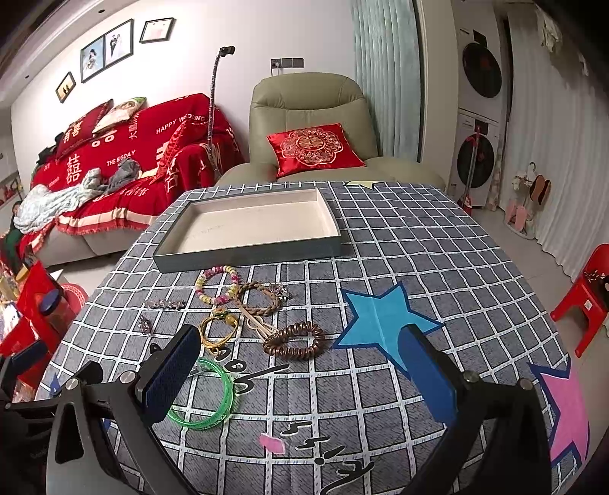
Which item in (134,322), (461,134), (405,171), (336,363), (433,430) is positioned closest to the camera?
(433,430)

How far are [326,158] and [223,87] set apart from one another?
1.204 m

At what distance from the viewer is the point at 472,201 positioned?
5.442 ft

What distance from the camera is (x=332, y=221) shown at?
38.2cm

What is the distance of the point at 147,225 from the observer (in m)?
1.059

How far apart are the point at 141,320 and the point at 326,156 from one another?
1.004 meters

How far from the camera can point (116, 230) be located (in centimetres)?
105.1

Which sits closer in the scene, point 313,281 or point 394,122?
point 313,281

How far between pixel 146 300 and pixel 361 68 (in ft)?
6.253

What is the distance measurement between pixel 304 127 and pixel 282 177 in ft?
1.533

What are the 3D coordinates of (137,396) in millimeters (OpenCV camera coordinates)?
(-52, 45, 53)

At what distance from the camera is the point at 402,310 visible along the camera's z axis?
0.257 meters

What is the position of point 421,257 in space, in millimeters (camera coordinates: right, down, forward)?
(193, -3, 332)

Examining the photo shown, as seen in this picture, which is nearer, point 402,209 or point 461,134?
point 402,209

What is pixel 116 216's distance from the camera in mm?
986

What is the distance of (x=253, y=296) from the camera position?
0.960 ft

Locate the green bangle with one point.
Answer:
(207, 396)

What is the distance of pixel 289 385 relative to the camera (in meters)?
0.196

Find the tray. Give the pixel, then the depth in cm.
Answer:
[247,254], 32.7 cm
